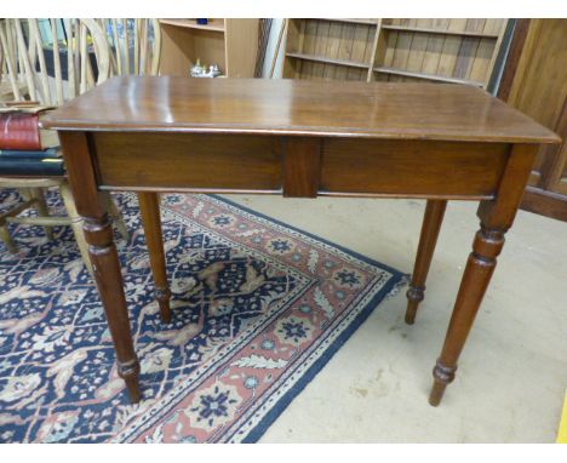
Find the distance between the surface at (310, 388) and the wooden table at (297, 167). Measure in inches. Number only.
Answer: 27.4
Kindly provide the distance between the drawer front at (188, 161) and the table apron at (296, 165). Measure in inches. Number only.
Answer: 8.4
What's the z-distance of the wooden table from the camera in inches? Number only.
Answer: 41.0
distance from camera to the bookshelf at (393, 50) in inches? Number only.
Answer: 116.1
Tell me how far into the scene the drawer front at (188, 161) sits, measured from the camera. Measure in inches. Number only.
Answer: 41.2
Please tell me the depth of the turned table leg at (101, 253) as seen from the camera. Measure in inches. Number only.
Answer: 44.9
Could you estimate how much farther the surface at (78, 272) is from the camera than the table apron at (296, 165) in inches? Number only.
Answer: 34.7
